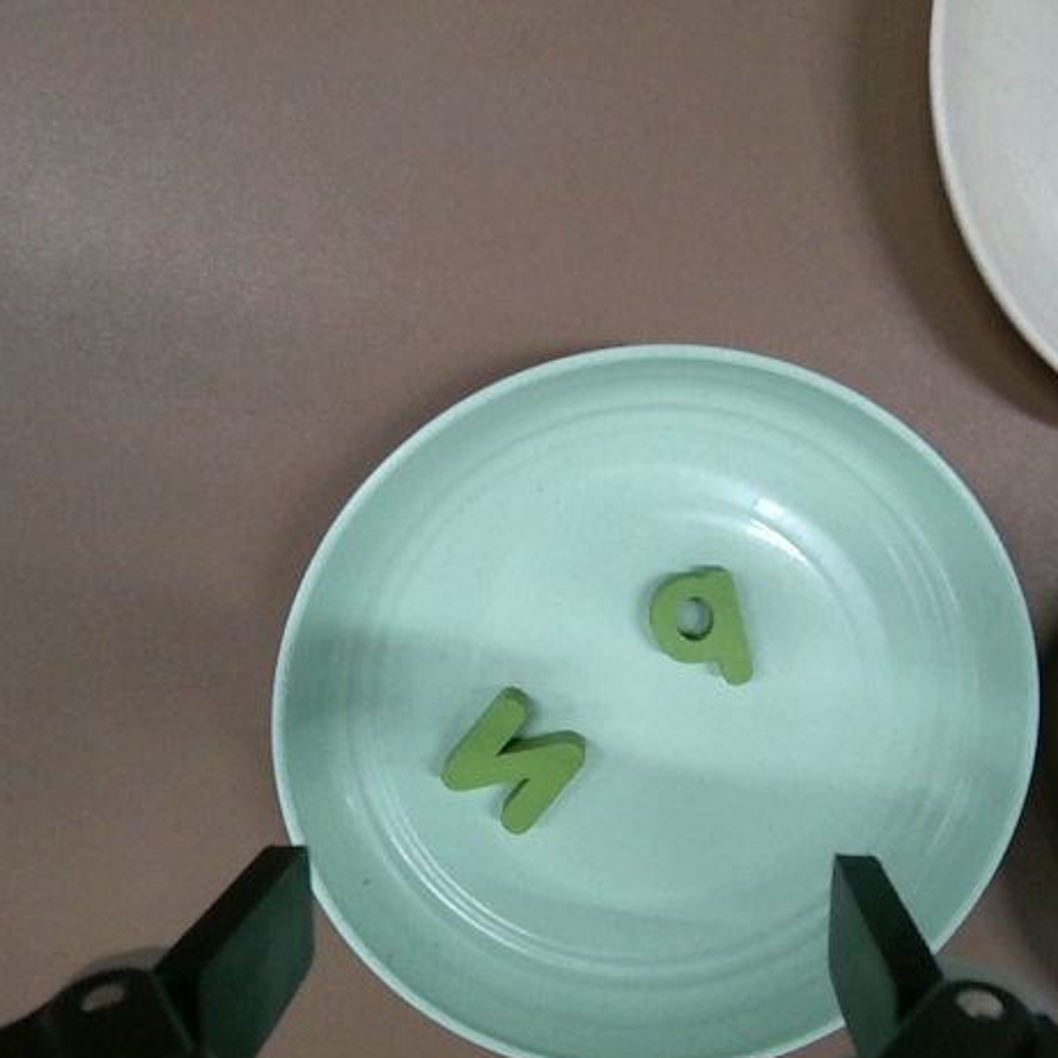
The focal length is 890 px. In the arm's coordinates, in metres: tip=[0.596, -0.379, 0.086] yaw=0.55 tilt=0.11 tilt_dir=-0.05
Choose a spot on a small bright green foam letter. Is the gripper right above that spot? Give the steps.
Small bright green foam letter: pixel (492, 756)
Where the gripper would land: (566, 749)
Offset right in the image ≈ -0.019 m
Offset up in the image ≈ -0.001 m
Image right, in the arm's axes = (cos(yaw), sin(yaw)) = (cos(0.55), sin(0.55)) = (0.853, 0.523)
Image up, in the arm's axes = (-sin(yaw), cos(yaw)) = (-0.523, 0.853)
Move = offset right × image right + offset up × image up = -0.019 × (0.853, 0.523) + (-0.001) × (-0.523, 0.853) = (-0.016, -0.011) m
New position = tip + move = (0.596, -0.379) + (-0.016, -0.011) = (0.580, -0.390) m
Distance to move = √((-0.016)² + (-0.011)²) = 0.019 m
Lined up (within 0.02 m)? 0.019 < 0.02, so yes
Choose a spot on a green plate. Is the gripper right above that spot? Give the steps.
Green plate: pixel (629, 939)
Where the gripper would land: (566, 749)
Offset right in the image ≈ 0.016 m
Offset up in the image ≈ -0.062 m
Image right, in the arm's axes = (cos(yaw), sin(yaw)) = (cos(0.55), sin(0.55)) = (0.853, 0.523)
Image up, in the arm's axes = (-sin(yaw), cos(yaw)) = (-0.523, 0.853)
Move = offset right × image right + offset up × image up = 0.016 × (0.853, 0.523) + (-0.062) × (-0.523, 0.853) = (0.046, -0.045) m
New position = tip + move = (0.596, -0.379) + (0.046, -0.045) = (0.642, -0.424) m
Distance to move = √(0.046² + (-0.045)²) = 0.064 m
Lined up (within 0.02 m)? 0.064 ≥ 0.02, so no
